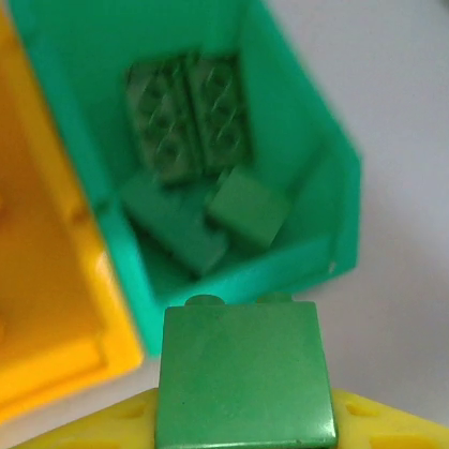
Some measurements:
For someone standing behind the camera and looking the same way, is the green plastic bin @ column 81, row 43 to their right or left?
left

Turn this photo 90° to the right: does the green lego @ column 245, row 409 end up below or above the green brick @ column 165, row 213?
below

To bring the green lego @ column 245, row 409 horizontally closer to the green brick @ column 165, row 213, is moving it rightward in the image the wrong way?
yes

